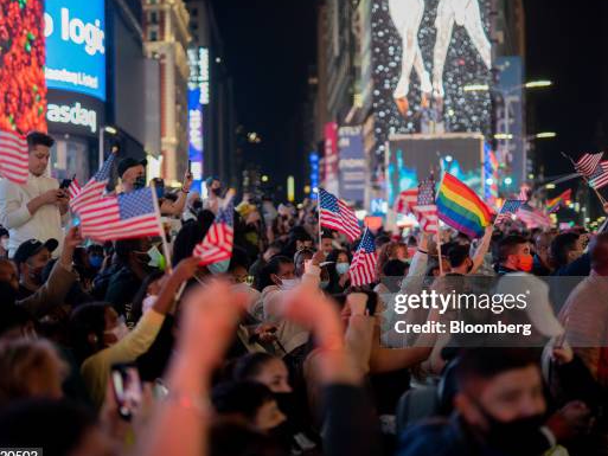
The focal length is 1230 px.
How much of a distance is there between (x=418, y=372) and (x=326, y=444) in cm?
417

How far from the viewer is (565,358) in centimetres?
662

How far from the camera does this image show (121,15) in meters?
79.3

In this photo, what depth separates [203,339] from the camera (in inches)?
123

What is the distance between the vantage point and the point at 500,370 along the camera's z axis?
4.48 meters

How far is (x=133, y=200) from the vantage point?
7.59 meters

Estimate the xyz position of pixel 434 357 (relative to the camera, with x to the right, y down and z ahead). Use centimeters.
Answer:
(83, 82, 782)

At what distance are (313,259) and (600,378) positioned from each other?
9.50 feet

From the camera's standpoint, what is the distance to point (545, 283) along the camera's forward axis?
854 centimetres

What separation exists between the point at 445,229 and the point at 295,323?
20147mm

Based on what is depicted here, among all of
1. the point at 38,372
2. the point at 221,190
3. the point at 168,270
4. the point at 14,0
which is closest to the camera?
the point at 38,372

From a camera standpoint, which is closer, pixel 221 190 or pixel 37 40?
pixel 221 190

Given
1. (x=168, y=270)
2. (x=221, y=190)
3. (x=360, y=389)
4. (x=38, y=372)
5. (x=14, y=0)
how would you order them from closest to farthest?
1. (x=360, y=389)
2. (x=38, y=372)
3. (x=168, y=270)
4. (x=221, y=190)
5. (x=14, y=0)

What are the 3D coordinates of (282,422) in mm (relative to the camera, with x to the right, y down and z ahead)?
(-100, 912, 5784)

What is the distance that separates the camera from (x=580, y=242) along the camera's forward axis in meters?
12.5

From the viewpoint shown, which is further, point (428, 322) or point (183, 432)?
point (428, 322)

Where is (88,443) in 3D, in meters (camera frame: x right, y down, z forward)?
(-0.57, 0.57, 3.26)

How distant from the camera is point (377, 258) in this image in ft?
47.3

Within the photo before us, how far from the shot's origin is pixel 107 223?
7.77 metres

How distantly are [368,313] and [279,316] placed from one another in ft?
5.89

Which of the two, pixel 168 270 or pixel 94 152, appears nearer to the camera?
pixel 168 270

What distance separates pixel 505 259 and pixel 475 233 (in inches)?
173

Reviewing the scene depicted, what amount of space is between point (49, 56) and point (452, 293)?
48.6m
